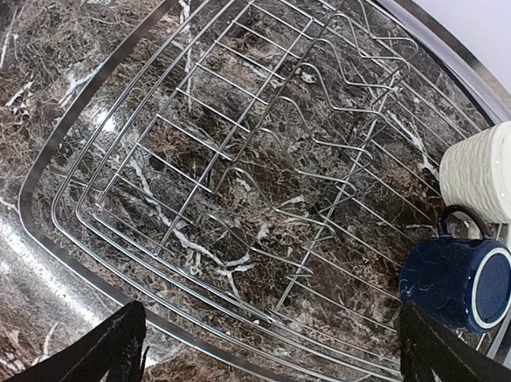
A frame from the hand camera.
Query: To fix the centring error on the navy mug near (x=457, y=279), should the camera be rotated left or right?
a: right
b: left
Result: a
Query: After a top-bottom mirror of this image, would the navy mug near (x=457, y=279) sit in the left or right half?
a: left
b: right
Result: b
